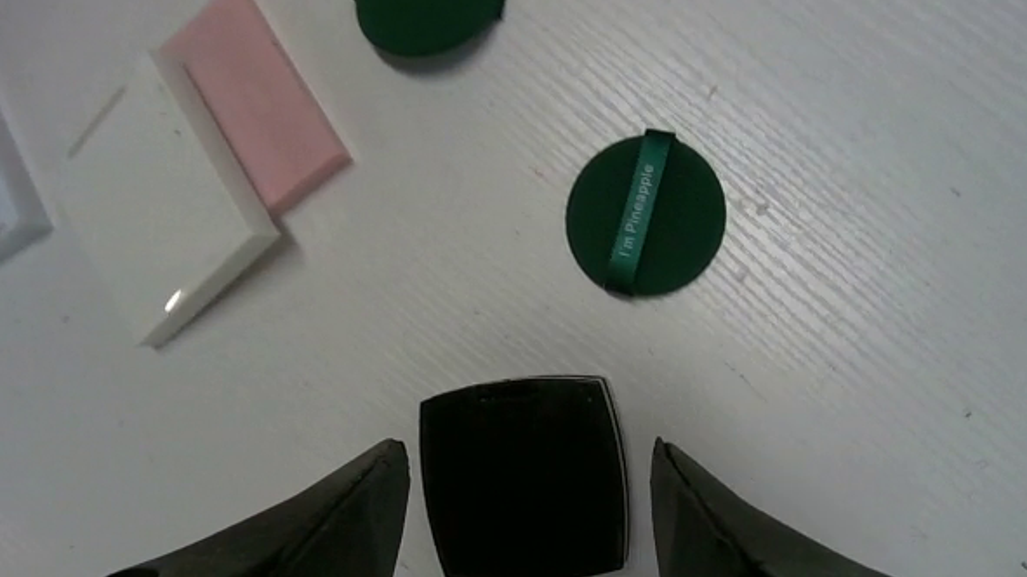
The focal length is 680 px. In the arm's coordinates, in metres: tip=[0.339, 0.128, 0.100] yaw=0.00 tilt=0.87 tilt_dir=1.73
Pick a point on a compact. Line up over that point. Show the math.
Compact: at (523, 480)
Where the gripper would land: (576, 427)
Gap right in the image ≈ -0.018 m
Gap up in the image ≈ -0.018 m
Image right, in the arm's axes = (cos(yaw), sin(yaw)) = (cos(0.00), sin(0.00)) = (1.000, 0.000)
Image up, in the arm's axes = (-sin(yaw), cos(yaw)) = (0.000, 1.000)
Move = gap right × image right + gap up × image up = -0.018 × (1.000, 0.000) + (-0.018) × (0.000, 1.000) = (-0.018, -0.018) m
Goal = tip + move = (0.339, 0.128) + (-0.018, -0.018) = (0.321, 0.110) m
Length of the move = √((-0.018)² + (-0.018)²) = 0.025 m
Lined up already (within 0.02 m)? 0.025 ≥ 0.02, so no
